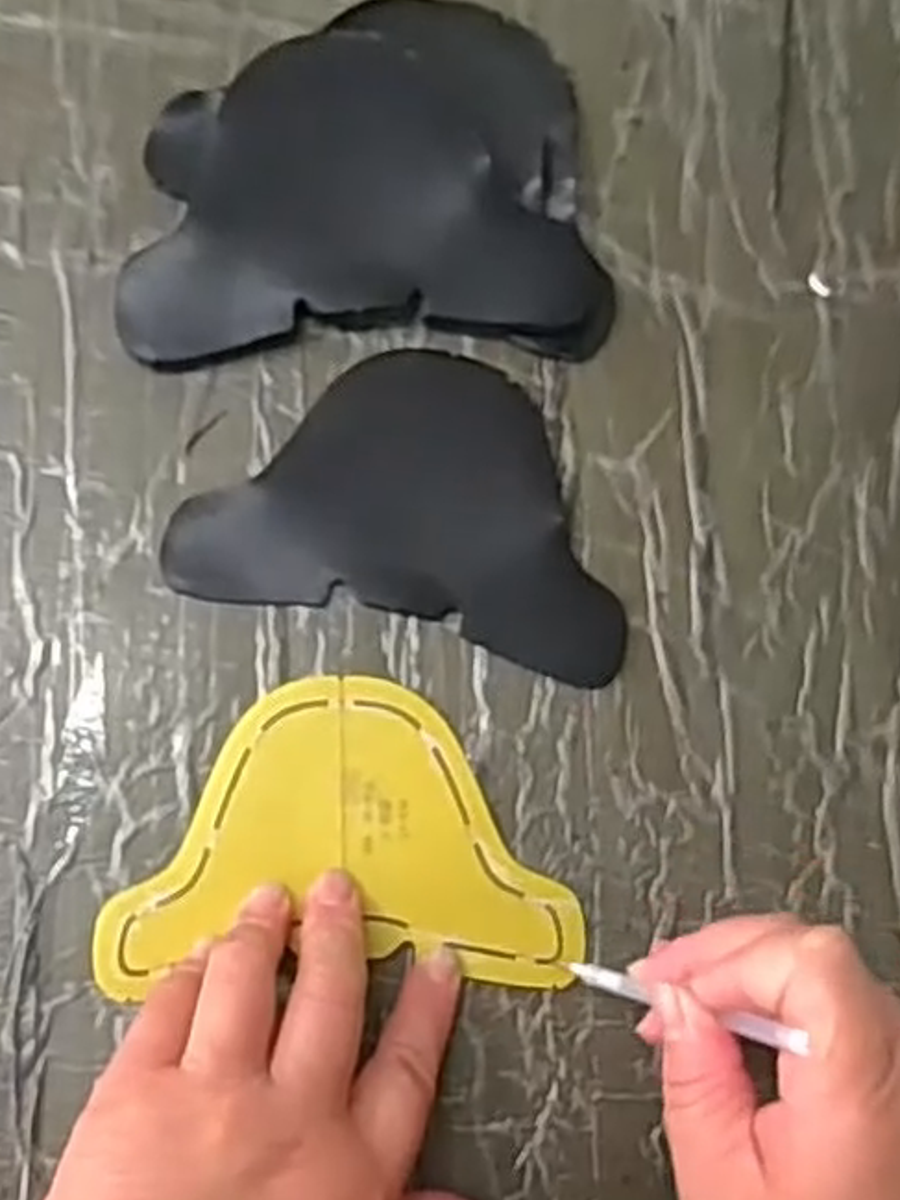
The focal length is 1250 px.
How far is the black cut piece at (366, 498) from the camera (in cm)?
39.3
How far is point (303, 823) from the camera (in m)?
0.37
